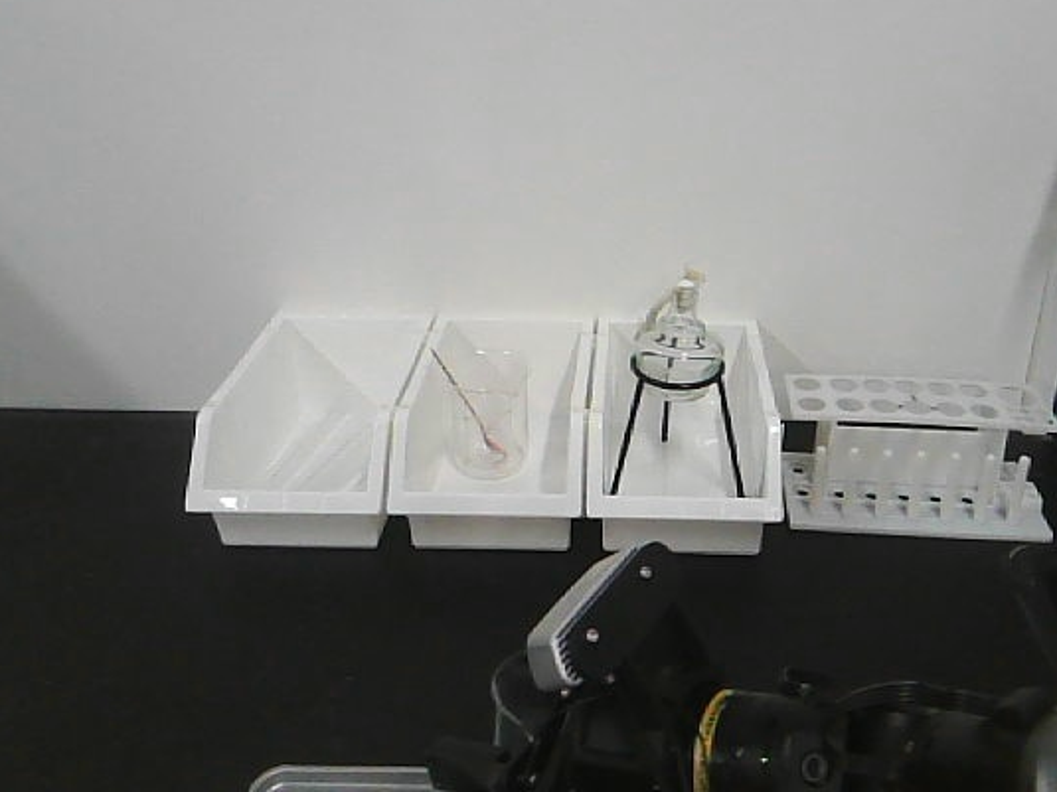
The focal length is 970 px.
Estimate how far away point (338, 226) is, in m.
0.917
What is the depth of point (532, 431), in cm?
95.2
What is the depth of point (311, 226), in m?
0.919
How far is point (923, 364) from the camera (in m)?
0.961
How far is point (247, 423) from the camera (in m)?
0.850
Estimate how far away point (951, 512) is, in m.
0.840
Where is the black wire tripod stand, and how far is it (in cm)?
(718, 382), 95.9 cm
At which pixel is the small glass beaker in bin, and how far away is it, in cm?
(492, 388), 96.4 cm
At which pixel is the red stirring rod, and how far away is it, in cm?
(496, 447), 92.2 cm
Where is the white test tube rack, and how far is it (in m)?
(903, 455), 0.867 m
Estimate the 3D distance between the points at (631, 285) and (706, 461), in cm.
18.2
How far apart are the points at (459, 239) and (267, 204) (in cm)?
18.2
